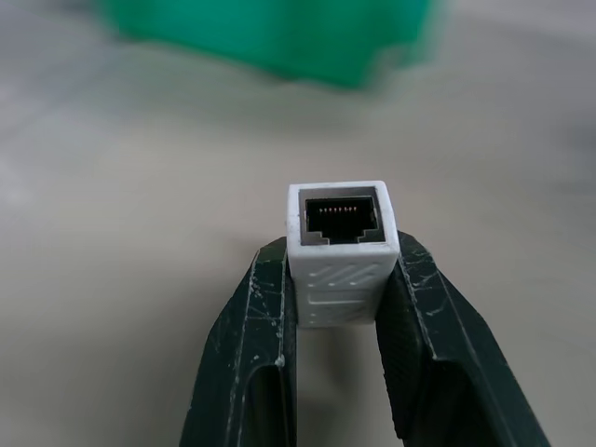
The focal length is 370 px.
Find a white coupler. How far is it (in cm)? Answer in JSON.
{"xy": [341, 245], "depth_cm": 7.1}
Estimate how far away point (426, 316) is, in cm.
6.2
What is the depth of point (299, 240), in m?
0.07
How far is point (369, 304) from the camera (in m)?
0.08
